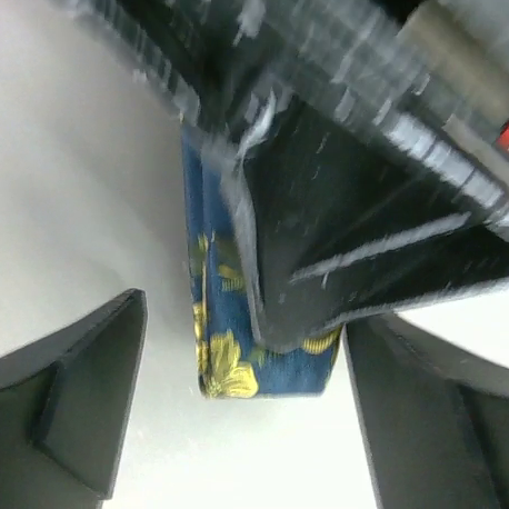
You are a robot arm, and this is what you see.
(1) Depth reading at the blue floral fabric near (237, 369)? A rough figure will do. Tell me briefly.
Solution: Depth: 136 millimeters.
